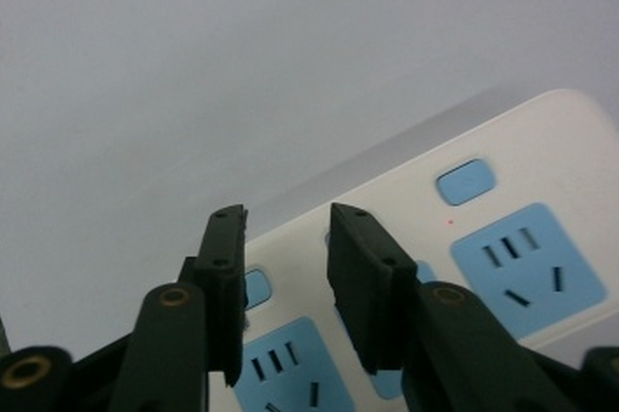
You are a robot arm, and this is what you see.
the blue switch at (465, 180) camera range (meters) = 0.127
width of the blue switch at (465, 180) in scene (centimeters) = 1.2
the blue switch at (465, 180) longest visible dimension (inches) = 0.7
